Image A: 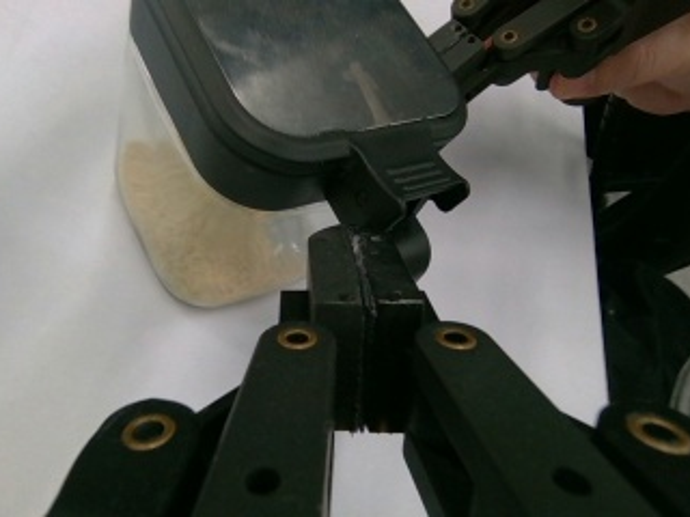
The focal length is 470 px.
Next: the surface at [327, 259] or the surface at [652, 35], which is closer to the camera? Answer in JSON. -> {"result": "surface at [327, 259]"}
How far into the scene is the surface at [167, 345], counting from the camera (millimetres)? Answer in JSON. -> {"result_mm": 148}
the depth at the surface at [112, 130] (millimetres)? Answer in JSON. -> {"result_mm": 175}
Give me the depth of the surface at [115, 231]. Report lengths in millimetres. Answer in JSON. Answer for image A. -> {"result_mm": 158}
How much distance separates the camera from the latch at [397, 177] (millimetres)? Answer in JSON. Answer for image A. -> {"result_mm": 98}
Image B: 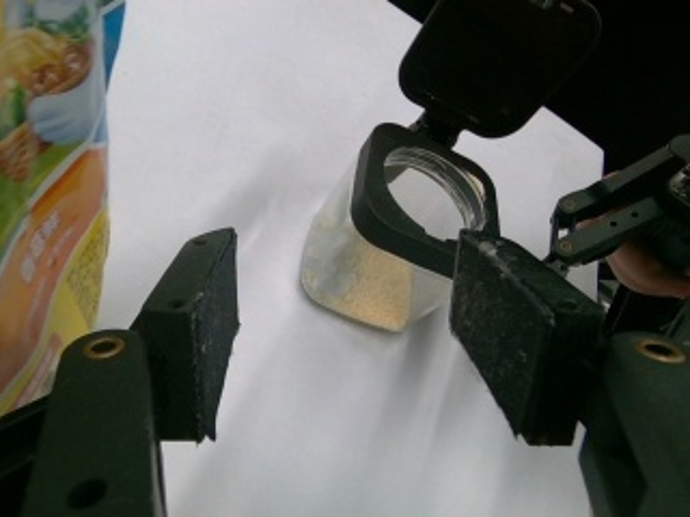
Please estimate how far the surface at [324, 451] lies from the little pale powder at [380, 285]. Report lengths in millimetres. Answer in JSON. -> {"result_mm": 85}
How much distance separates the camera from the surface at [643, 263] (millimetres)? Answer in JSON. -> {"result_mm": 249}
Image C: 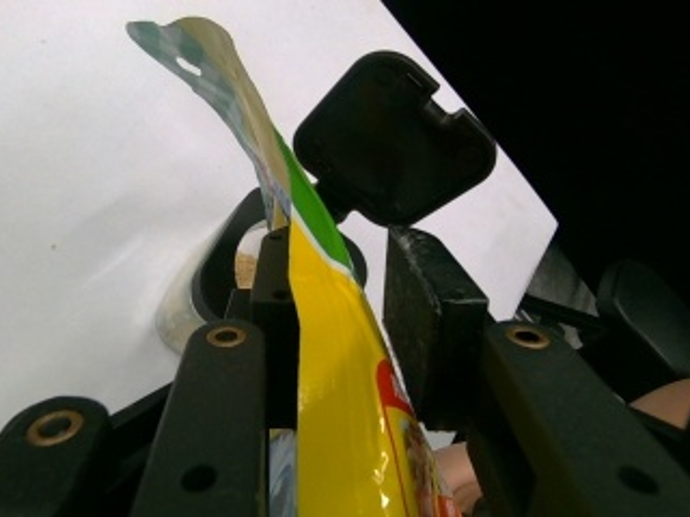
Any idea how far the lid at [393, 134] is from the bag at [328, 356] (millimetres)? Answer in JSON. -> {"result_mm": 142}
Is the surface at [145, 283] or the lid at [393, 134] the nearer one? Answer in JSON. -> {"result": "lid at [393, 134]"}
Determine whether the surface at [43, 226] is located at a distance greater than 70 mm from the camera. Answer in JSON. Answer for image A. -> {"result": true}
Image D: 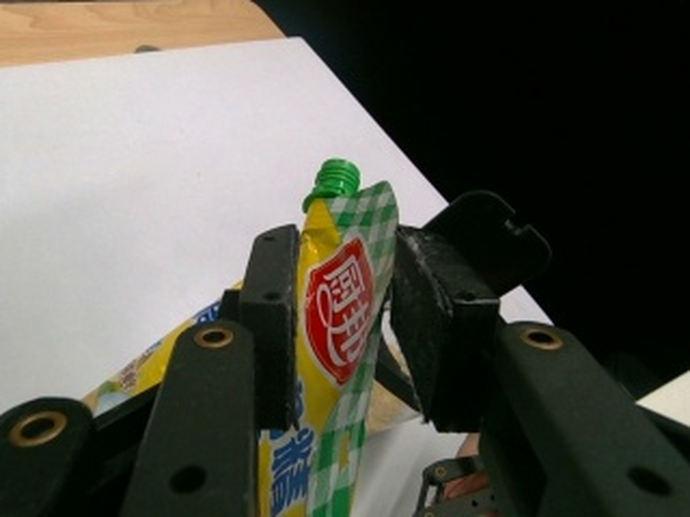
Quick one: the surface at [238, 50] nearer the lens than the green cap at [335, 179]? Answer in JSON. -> {"result": false}
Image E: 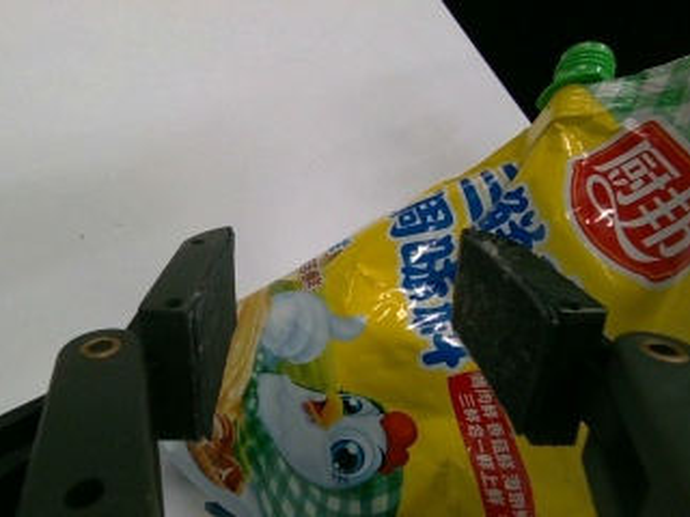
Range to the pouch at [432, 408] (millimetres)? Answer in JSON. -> {"result_mm": 129}
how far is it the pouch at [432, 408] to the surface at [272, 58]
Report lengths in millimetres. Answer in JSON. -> {"result_mm": 289}
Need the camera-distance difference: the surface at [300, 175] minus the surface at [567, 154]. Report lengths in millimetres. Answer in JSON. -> {"result_mm": 169}
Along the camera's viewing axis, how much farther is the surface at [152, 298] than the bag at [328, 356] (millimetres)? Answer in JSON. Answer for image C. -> {"result_mm": 176}
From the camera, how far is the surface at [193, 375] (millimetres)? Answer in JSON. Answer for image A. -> {"result_mm": 148}
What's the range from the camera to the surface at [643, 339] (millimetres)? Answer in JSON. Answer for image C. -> {"result_mm": 390}
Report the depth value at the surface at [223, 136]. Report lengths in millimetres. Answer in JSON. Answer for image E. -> {"result_mm": 278}
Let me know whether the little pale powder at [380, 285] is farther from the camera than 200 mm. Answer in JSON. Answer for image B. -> {"result": true}
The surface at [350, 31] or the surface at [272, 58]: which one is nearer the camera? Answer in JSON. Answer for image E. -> {"result": "surface at [272, 58]"}
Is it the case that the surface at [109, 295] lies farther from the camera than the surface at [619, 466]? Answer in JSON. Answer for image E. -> {"result": true}
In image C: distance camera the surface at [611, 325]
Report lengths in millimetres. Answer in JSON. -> {"result_mm": 397}
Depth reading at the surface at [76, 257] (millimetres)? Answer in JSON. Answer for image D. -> {"result_mm": 271}
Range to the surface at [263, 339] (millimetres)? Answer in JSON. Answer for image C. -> {"result_mm": 72}
